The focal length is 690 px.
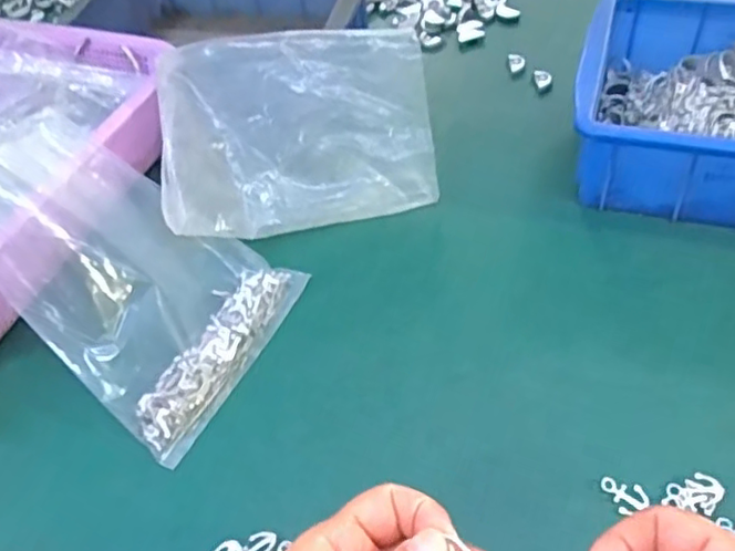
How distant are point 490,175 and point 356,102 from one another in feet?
0.373

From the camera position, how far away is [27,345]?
17.08 inches

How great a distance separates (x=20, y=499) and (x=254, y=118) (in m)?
0.270

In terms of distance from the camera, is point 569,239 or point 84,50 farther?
point 84,50

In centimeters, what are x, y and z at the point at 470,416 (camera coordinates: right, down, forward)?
(5.7, 7.8, 38.0)

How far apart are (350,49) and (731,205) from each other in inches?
10.49

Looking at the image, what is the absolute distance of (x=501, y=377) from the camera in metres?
0.395

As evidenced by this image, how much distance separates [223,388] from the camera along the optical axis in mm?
403

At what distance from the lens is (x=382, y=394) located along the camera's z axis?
0.390 m

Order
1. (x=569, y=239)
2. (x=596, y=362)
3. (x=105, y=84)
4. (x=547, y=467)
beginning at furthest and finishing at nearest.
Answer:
(x=105, y=84), (x=569, y=239), (x=596, y=362), (x=547, y=467)

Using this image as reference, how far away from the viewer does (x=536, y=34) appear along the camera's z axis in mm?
626

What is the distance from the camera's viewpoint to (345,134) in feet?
1.538

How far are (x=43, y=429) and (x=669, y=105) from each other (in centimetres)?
46.0

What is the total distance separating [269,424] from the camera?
383 millimetres

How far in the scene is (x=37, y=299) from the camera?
1.265ft

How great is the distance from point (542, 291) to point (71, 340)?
0.926 feet

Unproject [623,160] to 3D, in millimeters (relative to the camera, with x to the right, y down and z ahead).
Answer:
(163, -73, 437)

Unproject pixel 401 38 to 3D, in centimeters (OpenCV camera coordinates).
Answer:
(2.3, -16.2, 46.8)

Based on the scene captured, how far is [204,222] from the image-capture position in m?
0.437

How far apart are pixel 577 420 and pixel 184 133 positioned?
0.302 m

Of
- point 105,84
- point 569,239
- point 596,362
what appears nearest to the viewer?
point 596,362

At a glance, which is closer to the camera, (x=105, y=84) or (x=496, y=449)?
(x=496, y=449)
